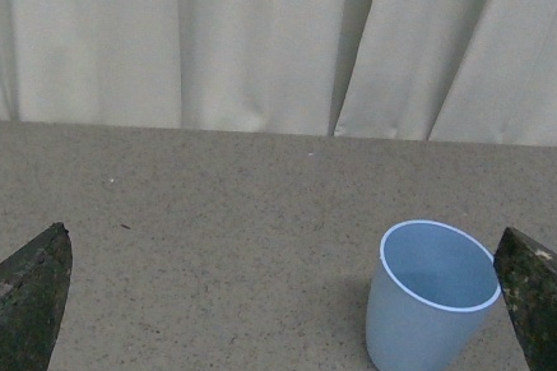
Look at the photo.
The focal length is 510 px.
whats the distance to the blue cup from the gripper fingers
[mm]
around 332 millimetres
